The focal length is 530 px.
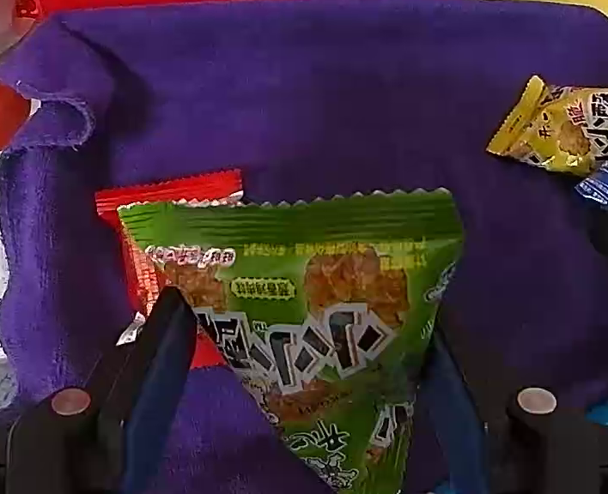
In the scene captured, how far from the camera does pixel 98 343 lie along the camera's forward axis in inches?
6.31

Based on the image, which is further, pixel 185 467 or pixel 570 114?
pixel 570 114

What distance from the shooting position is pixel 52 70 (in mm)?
181

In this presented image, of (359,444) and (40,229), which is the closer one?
(359,444)

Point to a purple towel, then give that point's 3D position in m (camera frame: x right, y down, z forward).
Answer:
(355,94), at (0.025, -0.073, 0.247)

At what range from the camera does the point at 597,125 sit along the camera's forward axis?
0.729 feet

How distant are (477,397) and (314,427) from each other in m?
0.05

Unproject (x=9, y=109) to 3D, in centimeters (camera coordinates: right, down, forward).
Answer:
(-13.8, -6.0, 21.2)

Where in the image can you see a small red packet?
[174, 193]

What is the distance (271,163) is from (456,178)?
0.09 meters

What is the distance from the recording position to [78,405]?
7.6 centimetres

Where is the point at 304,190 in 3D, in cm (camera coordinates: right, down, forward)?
(0.0, -2.4, 22.3)

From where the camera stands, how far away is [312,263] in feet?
0.29

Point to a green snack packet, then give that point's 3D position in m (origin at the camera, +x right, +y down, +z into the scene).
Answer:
(312,309), at (0.001, 0.011, 0.095)

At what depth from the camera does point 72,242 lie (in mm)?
166

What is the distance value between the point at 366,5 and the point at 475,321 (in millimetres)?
156

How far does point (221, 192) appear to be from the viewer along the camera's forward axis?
0.634 ft

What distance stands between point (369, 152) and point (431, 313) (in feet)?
0.50

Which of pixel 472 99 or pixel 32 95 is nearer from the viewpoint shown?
pixel 32 95

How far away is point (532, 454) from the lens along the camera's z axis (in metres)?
0.07
